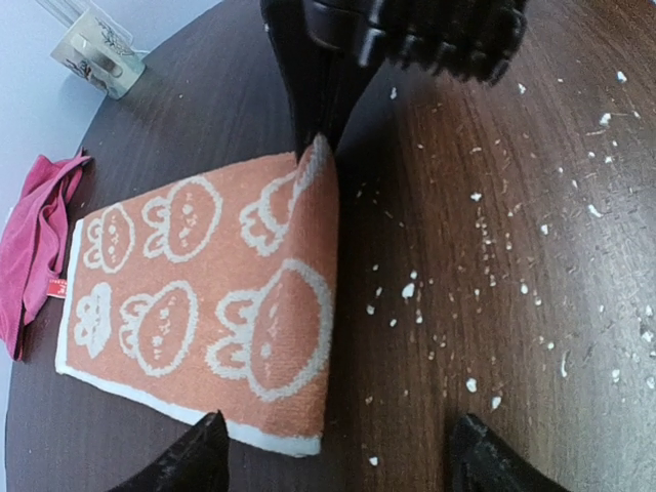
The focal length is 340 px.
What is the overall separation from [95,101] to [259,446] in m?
0.659

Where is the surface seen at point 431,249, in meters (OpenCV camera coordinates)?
(0.035, -0.003, 0.124)

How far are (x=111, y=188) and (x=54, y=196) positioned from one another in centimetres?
13.4

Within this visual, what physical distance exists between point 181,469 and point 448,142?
148mm

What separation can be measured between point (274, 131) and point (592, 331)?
186 millimetres

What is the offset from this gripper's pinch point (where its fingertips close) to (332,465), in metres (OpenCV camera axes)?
(-0.003, 0.022, 0.015)

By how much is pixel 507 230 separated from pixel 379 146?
0.071 meters

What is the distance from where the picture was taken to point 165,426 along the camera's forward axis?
0.486 feet

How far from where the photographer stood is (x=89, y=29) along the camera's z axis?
0.318 metres

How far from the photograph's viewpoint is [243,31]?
0.292 metres

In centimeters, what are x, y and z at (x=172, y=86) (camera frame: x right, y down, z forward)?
(-18.0, -18.6, 31.6)

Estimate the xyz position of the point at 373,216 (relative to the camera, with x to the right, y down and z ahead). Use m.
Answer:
(0.015, -0.016, 0.140)

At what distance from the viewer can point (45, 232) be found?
304 mm

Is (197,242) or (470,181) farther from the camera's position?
(197,242)

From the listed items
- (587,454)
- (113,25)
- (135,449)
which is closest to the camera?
(587,454)

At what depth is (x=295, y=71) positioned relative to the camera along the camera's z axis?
110 mm

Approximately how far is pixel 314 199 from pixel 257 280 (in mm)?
43

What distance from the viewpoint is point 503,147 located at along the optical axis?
0.125 m

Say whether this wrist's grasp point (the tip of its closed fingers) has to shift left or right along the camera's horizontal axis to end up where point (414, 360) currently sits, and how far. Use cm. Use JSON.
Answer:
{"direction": "right", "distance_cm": 2.5}

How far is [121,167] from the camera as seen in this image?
0.294 m

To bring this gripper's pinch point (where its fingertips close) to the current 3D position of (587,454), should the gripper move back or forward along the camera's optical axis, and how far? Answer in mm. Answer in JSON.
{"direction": "back", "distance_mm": 19}

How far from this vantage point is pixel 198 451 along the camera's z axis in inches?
2.83

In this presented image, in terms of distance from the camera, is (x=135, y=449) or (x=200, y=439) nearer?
(x=200, y=439)

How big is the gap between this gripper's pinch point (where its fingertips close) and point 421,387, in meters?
0.032

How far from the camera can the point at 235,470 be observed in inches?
4.84

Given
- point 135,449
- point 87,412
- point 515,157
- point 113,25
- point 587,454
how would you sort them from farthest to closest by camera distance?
point 113,25 > point 87,412 > point 135,449 > point 515,157 > point 587,454
